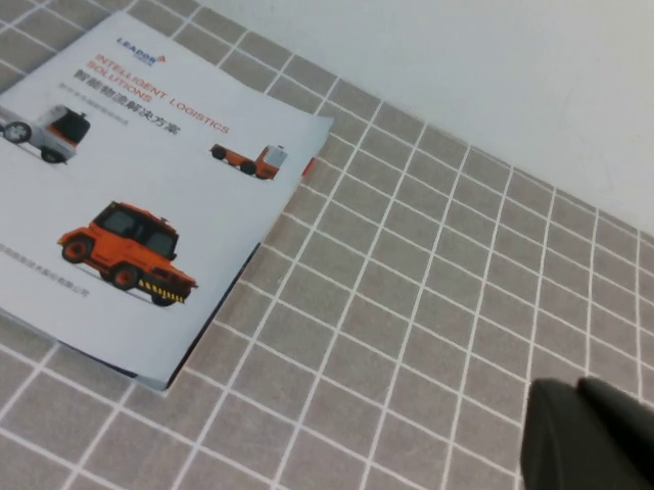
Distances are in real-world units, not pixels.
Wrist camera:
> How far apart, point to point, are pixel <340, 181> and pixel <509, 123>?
184 mm.
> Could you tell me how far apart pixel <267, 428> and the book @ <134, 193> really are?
189 mm.
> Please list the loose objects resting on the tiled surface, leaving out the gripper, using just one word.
Brochure
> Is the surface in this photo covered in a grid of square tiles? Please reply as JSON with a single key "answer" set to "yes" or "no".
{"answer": "yes"}
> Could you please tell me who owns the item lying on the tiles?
The photo can't show who owns it.
